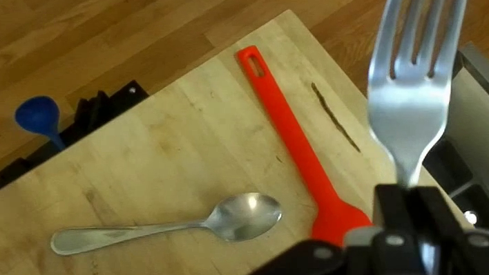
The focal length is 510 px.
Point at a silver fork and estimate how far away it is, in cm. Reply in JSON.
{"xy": [409, 104], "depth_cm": 17.4}
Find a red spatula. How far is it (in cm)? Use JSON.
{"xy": [293, 135], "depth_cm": 47.0}
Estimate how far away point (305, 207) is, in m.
0.459
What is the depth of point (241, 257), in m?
0.442
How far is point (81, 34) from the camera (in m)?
1.460
